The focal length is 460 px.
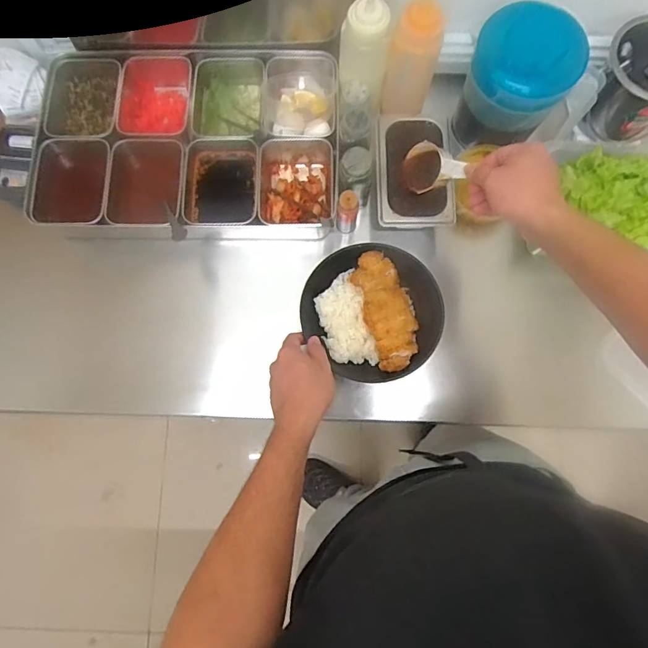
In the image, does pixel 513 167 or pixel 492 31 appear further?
pixel 492 31

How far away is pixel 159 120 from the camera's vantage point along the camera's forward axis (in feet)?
2.324

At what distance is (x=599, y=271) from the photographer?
1.287ft

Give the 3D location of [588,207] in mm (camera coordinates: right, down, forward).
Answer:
(348, -153, 599)

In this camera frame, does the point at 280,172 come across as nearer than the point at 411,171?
No

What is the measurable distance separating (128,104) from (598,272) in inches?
26.63

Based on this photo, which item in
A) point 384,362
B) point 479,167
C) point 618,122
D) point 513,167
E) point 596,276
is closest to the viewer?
point 596,276

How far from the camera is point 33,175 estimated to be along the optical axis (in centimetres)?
64.6

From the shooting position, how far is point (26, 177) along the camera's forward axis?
0.669 metres

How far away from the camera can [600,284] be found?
0.397 meters

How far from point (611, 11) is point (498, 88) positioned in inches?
10.82

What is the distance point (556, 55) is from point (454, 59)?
18.4 cm

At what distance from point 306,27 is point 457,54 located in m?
0.238

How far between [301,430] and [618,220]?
0.487 meters

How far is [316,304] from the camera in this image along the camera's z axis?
2.015 feet

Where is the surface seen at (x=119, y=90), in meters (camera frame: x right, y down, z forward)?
(-0.305, -0.347, 0.677)

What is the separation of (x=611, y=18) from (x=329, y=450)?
3.633ft

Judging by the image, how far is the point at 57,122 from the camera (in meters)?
0.685

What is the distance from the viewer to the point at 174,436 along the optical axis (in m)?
1.372

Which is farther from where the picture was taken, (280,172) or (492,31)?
(280,172)

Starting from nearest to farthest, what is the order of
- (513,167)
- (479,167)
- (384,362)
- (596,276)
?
(596,276) < (513,167) < (479,167) < (384,362)

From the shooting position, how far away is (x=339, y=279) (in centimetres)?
62.2

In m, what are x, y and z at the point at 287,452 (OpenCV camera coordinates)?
(-0.035, 0.124, 0.439)
